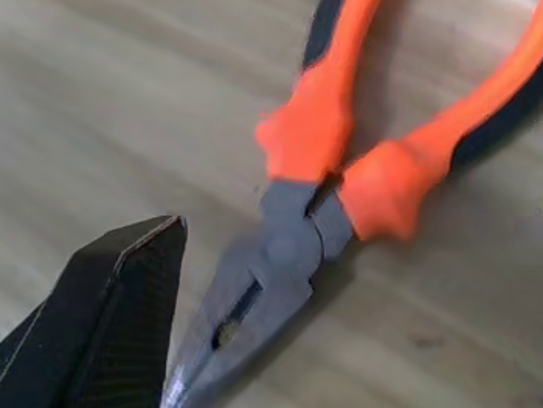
(1) What's the range from the camera to the spot at pixel (387, 64)?
Solution: Roughly 15 cm.
(2) what depth is the spot at pixel (235, 59) at
Solution: Roughly 16 cm.
(3) is the spot at pixel (338, 258) further away than 10 cm from cam
Yes or no?
Solution: Yes.
(4) How far does the camera sit from the spot at pixel (75, 259)?
Solution: Roughly 8 cm.
(5) Estimate the true distance between the spot at pixel (338, 258) and the spot at pixel (235, 59).
Solution: Roughly 6 cm.
